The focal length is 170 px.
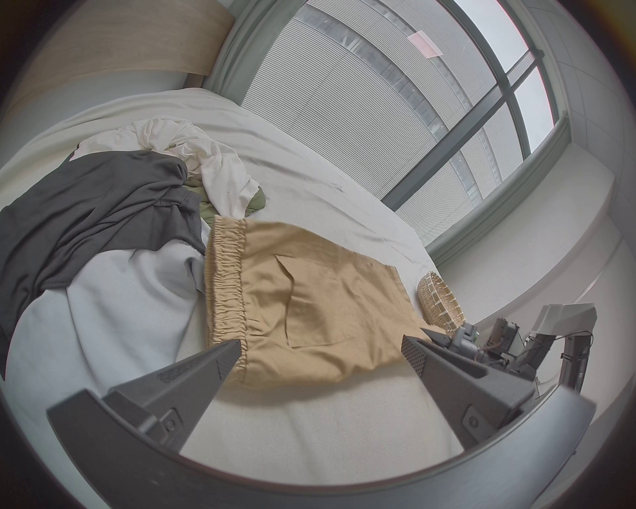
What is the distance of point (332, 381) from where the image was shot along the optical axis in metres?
0.161

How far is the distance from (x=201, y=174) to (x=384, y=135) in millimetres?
1298

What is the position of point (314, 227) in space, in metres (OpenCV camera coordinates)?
(-0.008, -0.064, 0.391)

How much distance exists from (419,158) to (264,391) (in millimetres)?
1650

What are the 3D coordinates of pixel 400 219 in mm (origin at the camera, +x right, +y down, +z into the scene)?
(690, -301, 1324)

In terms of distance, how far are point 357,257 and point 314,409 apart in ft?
0.845

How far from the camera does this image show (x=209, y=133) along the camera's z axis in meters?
0.362

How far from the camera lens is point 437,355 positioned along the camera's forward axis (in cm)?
6.1

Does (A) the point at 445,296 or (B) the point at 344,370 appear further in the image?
(A) the point at 445,296

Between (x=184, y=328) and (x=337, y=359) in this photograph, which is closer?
(x=184, y=328)

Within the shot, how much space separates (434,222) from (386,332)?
1.688 meters

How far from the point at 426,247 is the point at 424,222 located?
31.7cm

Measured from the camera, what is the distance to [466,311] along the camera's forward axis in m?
1.392

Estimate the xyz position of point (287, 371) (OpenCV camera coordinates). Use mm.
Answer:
(-27, 102, 133)

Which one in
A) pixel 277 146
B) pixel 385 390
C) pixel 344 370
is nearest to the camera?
pixel 344 370

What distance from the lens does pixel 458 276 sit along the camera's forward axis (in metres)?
1.577

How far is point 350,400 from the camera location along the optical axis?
191mm

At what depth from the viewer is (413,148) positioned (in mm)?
1110

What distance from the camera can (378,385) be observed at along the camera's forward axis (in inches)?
9.08

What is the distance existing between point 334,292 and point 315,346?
0.275 feet

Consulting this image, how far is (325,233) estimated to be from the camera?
39.9cm

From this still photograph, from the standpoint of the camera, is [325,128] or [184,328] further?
[325,128]

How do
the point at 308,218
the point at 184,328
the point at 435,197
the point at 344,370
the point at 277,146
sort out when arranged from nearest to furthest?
1. the point at 184,328
2. the point at 344,370
3. the point at 308,218
4. the point at 277,146
5. the point at 435,197
